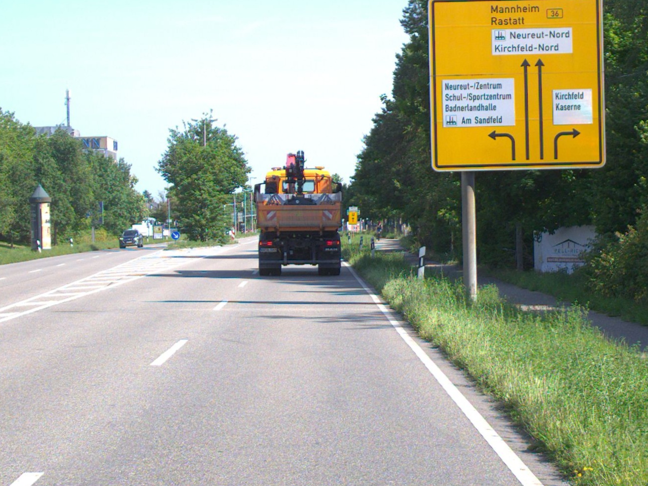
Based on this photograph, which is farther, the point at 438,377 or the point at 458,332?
the point at 458,332

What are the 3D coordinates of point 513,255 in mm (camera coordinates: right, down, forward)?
(5688, 367, 51170)

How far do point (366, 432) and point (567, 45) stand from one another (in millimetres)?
20326

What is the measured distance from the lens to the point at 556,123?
3164cm

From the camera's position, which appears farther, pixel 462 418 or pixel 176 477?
pixel 462 418

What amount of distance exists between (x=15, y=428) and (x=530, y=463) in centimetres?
405

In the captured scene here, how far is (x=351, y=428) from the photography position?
12.6 m

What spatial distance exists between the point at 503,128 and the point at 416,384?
16206mm

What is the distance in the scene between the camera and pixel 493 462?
1077cm

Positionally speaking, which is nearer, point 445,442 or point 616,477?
point 616,477

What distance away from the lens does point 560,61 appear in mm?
31630

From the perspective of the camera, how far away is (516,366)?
50.4ft

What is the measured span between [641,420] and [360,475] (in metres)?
1.78

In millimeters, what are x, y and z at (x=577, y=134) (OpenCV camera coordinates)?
(4700, -1991, 31641)

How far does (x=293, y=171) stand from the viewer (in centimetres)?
5531

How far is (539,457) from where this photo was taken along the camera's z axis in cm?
1109

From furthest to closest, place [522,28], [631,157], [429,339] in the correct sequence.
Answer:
1. [631,157]
2. [522,28]
3. [429,339]

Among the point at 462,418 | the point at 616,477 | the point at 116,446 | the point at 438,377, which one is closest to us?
the point at 616,477

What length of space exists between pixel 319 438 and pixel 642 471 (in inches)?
138

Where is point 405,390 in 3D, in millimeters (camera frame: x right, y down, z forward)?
(743, 1324, 15452)

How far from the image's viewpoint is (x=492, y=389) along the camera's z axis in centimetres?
1539

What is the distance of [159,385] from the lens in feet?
51.7

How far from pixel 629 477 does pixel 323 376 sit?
26.2 feet
